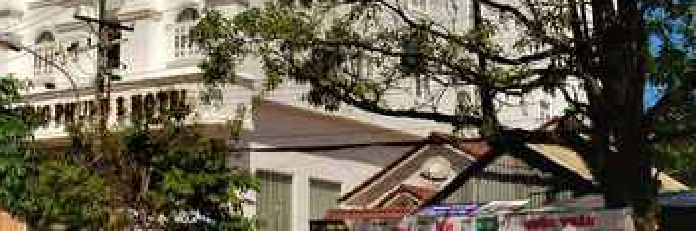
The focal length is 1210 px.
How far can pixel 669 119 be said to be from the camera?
1329 centimetres

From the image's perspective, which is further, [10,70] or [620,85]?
[10,70]

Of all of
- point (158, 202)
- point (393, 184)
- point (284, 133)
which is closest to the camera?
point (158, 202)

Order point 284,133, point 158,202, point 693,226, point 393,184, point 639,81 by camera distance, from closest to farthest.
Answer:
point 639,81 → point 693,226 → point 158,202 → point 393,184 → point 284,133

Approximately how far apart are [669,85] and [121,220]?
40.4 feet

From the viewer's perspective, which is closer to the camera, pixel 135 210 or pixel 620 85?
pixel 620 85

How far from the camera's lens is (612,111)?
12.6 meters

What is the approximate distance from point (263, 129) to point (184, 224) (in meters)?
9.49

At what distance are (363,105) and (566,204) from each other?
2850mm

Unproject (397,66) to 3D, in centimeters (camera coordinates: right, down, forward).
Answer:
(56, -57, 1400)

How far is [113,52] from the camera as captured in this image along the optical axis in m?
35.4

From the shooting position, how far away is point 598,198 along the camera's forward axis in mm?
14783

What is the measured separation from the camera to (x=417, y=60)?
13.7m

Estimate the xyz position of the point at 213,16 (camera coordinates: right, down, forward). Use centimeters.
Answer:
(-162, -119, 1454)

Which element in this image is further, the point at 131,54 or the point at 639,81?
the point at 131,54

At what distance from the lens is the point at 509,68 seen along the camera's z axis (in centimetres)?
1414

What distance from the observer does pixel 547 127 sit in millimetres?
14188

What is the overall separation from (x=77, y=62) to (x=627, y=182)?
84.4 feet

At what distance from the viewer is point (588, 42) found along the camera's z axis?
492 inches

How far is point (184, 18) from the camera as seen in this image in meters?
34.0

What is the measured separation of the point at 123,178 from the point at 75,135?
187 cm

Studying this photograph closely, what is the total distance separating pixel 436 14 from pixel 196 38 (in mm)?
25021

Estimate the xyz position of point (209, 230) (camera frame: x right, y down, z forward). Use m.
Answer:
(-2.65, 2.20, 23.16)
